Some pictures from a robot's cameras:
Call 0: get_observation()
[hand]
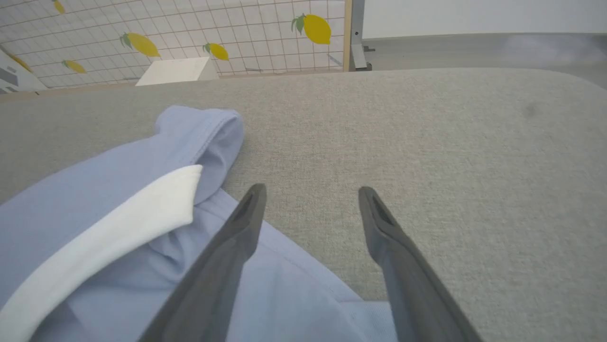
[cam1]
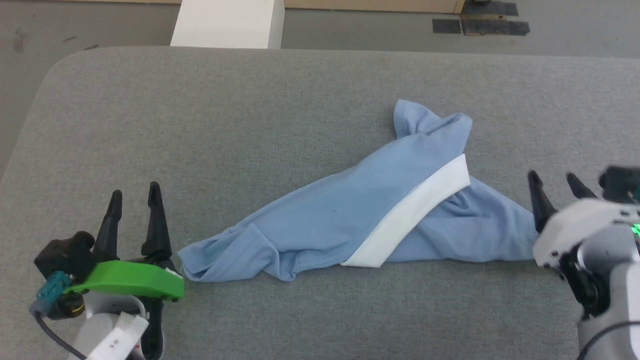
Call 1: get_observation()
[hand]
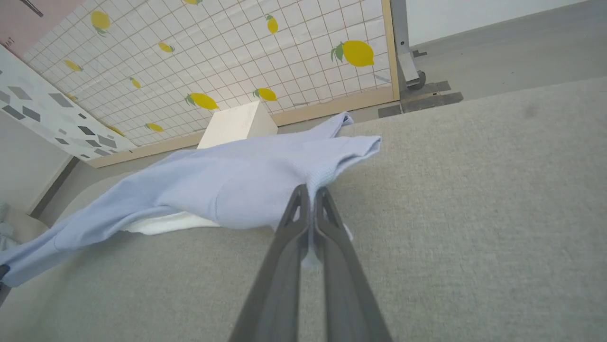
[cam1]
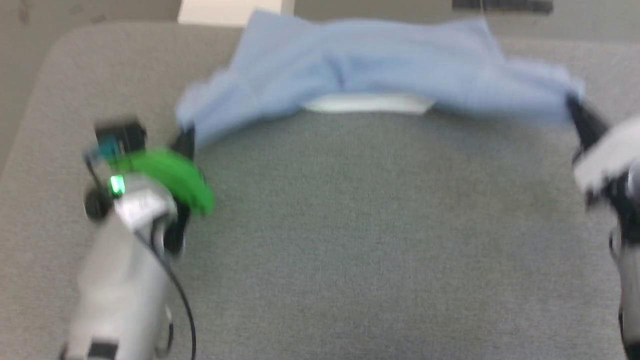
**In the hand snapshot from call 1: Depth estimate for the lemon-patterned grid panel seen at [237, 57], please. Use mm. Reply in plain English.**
From the lens, the lemon-patterned grid panel seen at [237, 57] is about 724 mm away.

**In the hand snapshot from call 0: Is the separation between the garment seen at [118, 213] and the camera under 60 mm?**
No

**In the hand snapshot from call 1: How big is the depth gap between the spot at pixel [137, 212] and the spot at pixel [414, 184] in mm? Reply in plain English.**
The difference in camera distance, the spot at pixel [137, 212] minus the spot at pixel [414, 184], is 71 mm.

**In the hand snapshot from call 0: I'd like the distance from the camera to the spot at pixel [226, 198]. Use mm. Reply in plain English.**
The camera is separated from the spot at pixel [226, 198] by 198 mm.

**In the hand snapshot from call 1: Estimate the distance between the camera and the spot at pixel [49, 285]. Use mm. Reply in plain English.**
The camera sees the spot at pixel [49, 285] at a depth of 331 mm.

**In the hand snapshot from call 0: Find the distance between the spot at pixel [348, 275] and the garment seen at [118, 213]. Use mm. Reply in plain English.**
As the crow flies, the spot at pixel [348, 275] to the garment seen at [118, 213] is 156 mm.

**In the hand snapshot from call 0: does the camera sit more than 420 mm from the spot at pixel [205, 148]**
No

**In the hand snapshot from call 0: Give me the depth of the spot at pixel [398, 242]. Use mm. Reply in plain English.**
The spot at pixel [398, 242] lies at roughly 77 mm from the camera.

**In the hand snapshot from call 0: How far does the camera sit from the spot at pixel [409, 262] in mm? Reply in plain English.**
The spot at pixel [409, 262] is at a depth of 70 mm.

